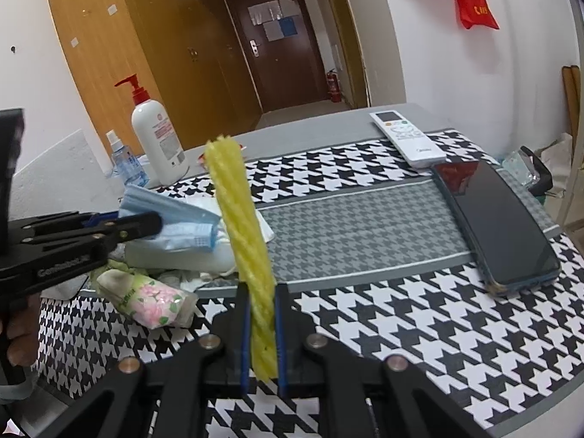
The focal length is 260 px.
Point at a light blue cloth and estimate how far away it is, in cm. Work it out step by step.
Position in the image: (191, 227)
Edges: (159, 249), (176, 199)
Size in pixels = √((176 - 159)² + (249 - 199)²) = 53 px
True size ≈ 4.2 cm
Distance = focal length · true size / size in pixels = 260 · 4.2 / 53 = 20.6 cm
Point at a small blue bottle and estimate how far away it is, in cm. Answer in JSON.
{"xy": [128, 166], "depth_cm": 45.3}
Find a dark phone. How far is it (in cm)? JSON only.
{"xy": [475, 182], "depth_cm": 18.8}
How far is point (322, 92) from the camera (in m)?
3.412
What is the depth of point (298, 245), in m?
0.222
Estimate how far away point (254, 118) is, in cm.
323.9
